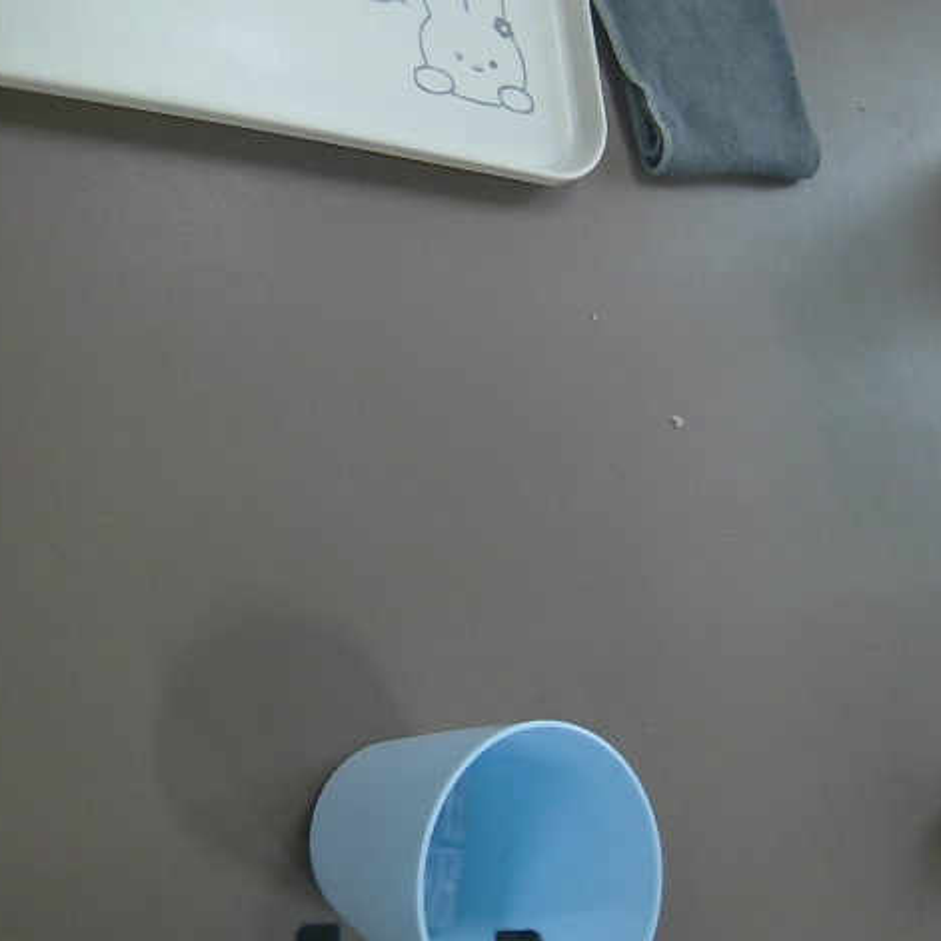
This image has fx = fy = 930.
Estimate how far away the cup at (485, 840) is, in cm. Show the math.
Actual size ≈ 10.1 cm
Edges: (308, 840), (660, 840)
Size in pixels = 660 - 308 = 352 px
Distance = focal length · actual size / size in pixels = 930 · 10.1 / 352 = 26.7 cm
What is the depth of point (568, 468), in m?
0.369
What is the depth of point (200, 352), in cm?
30.4
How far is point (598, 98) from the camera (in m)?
0.398
